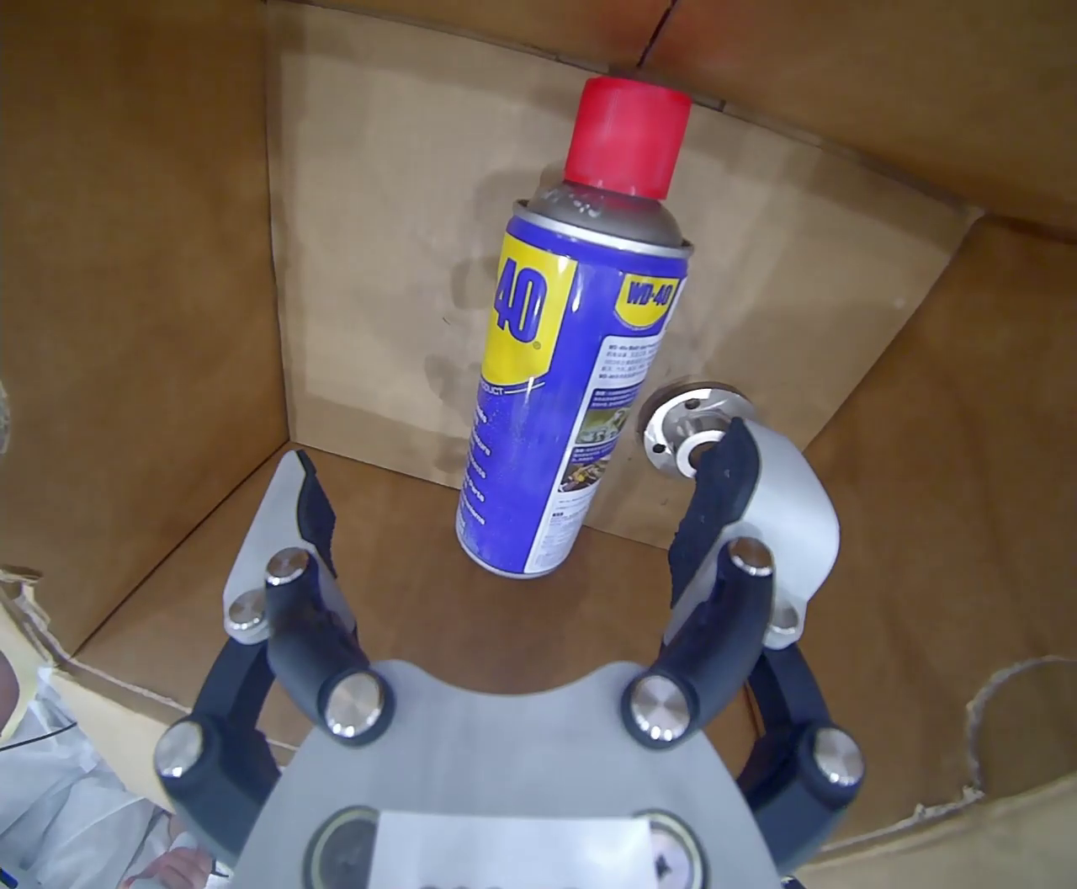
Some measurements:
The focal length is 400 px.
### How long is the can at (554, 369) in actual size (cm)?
19.0cm

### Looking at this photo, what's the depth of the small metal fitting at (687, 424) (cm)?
19.1cm

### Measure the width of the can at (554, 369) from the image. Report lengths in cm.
5.8cm

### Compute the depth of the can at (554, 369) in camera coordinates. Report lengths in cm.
13.1cm

